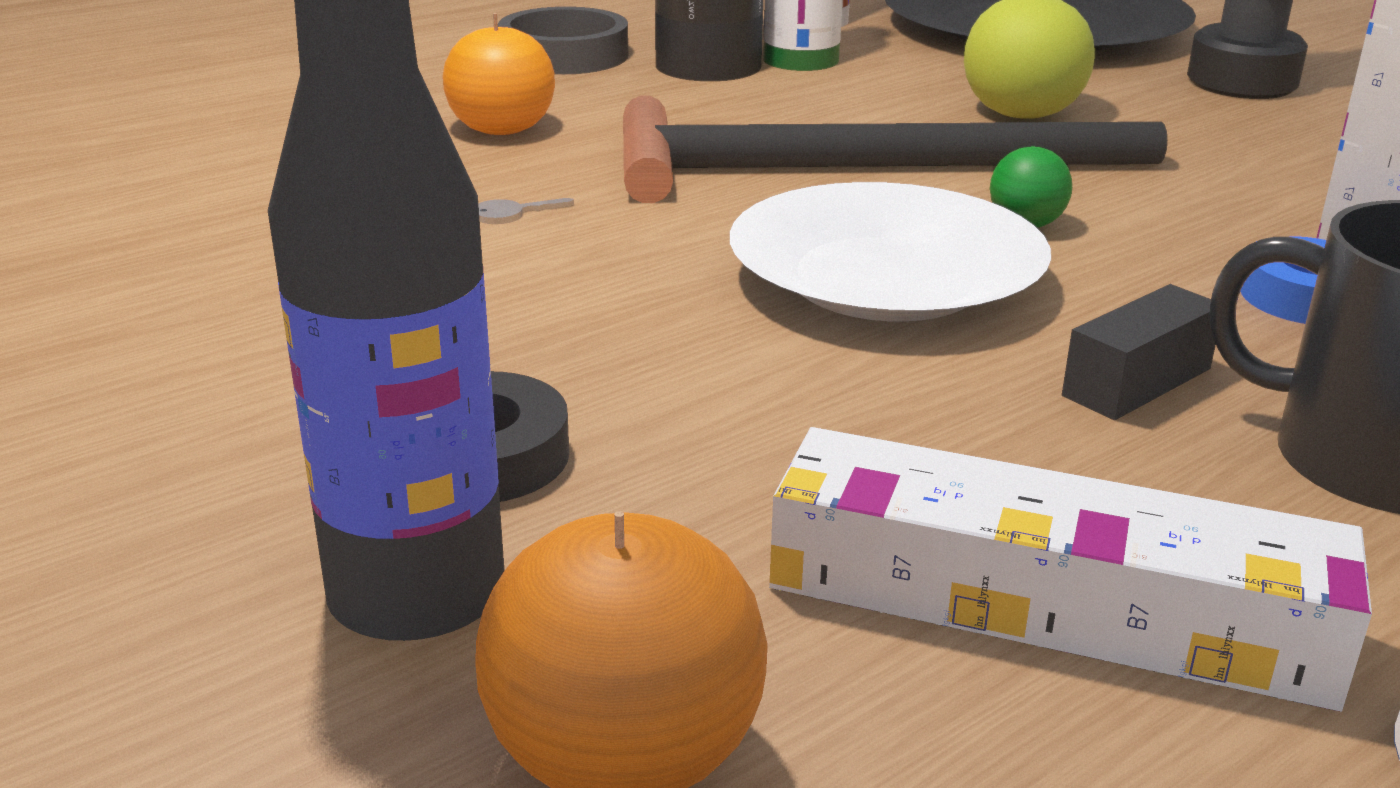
the camera and the hammer located at (x=863, y=145) more than 20 inches apart?
Answer: Yep.
Find which of the plate located at (x=890, y=249) and the box located at (x=1076, y=565) lies farther from the camera. Reply in plain English.
Answer: the plate
When you look at this picture and think about how far things are from the camera, which would you say is nearer, the spot at (x=1184, y=497) or the key located at (x=514, y=209)? Reply in plain English.
Answer: That's the spot at (x=1184, y=497).
is the camera less than 10 inches away from the spot at (x=1386, y=307)
Answer: Nope.
